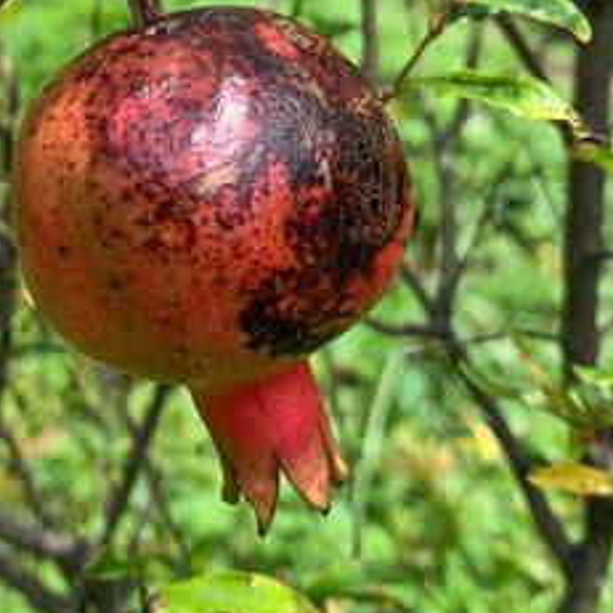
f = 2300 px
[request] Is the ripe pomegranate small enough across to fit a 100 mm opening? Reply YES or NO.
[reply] YES
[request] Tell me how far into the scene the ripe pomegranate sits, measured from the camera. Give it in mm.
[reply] The ripe pomegranate has a depth from the camera of 403 mm.
